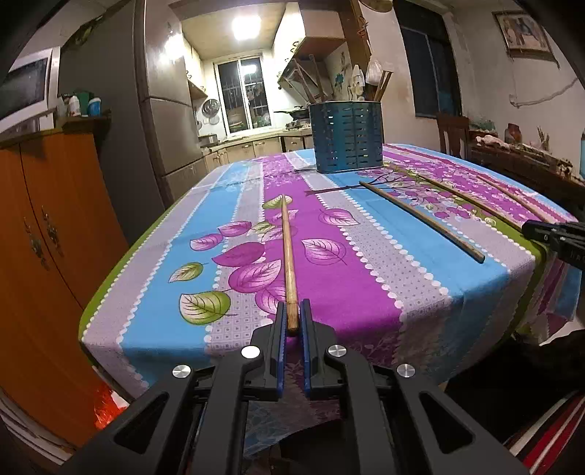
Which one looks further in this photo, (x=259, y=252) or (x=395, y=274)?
(x=259, y=252)

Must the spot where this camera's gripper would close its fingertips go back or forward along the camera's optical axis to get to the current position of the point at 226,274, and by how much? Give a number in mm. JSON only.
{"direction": "forward", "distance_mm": 51}

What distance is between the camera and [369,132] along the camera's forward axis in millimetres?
385

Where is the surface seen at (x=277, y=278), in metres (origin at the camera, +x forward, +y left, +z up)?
(0.167, 0.011, -0.022)

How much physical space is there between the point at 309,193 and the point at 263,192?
0.281 feet

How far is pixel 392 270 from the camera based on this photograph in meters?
0.155

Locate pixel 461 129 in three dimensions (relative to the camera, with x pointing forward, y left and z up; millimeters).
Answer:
(1449, -1615, 1131)

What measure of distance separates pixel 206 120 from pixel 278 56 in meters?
1.494

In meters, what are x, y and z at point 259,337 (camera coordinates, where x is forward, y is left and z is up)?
(0.091, 0.014, -0.038)

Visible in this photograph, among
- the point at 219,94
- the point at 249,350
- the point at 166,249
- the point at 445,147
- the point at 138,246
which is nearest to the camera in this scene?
the point at 249,350

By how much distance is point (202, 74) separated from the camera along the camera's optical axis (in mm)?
2407

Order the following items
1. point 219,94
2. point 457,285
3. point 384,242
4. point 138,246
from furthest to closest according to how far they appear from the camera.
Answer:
point 219,94, point 138,246, point 384,242, point 457,285

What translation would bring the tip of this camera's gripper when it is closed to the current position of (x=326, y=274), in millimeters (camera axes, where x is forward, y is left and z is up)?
(32, -26, 16)

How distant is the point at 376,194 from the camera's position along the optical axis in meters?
0.289

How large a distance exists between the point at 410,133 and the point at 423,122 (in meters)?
0.207

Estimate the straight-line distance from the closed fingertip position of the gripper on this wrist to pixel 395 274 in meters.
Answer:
0.079

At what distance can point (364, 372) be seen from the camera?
64mm

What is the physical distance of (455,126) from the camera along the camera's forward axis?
1.452m

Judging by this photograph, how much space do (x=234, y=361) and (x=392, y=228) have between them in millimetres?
190

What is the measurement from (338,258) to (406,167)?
37.3cm

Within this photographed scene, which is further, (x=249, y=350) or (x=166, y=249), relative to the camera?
(x=166, y=249)

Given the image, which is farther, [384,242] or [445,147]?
[445,147]

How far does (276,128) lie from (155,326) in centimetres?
374.9

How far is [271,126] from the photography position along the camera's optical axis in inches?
130.14

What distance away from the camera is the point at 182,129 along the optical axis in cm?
95.0

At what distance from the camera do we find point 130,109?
61.2 centimetres

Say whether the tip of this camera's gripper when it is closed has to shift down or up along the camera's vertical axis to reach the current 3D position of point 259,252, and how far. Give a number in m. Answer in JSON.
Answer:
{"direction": "up", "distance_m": 0.031}
